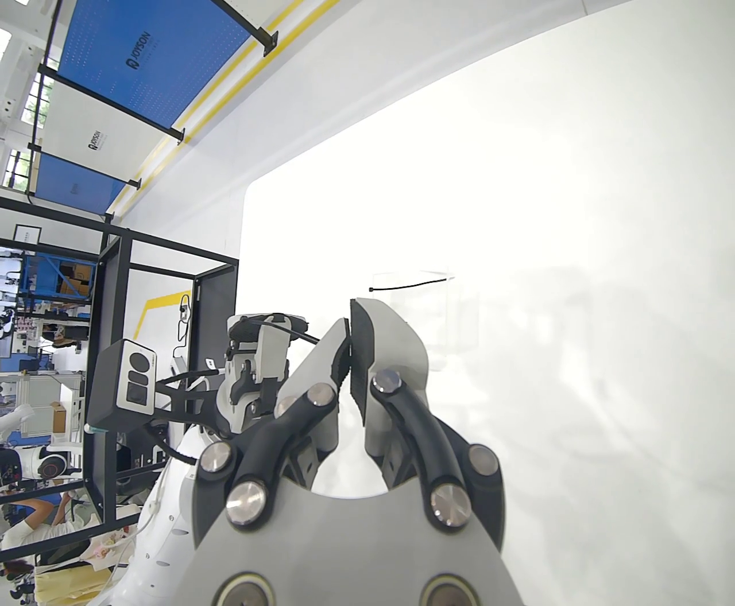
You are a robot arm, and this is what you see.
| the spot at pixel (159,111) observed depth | 2387 mm. |
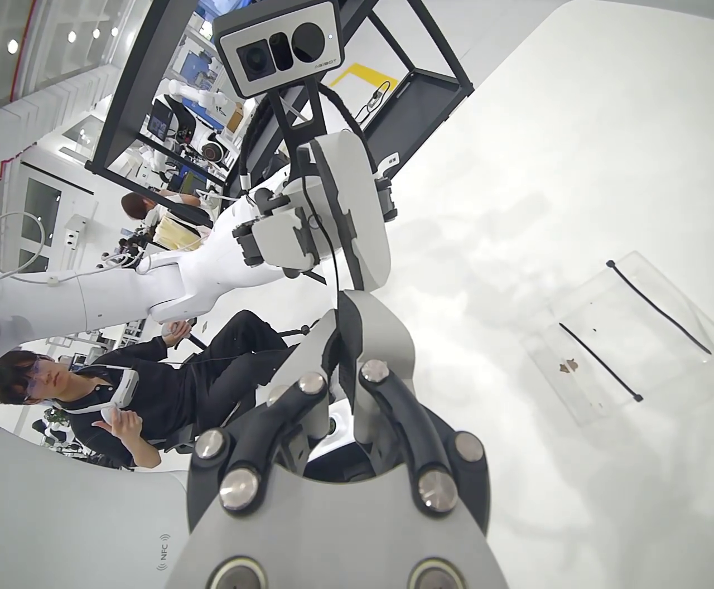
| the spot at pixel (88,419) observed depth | 964 mm. |
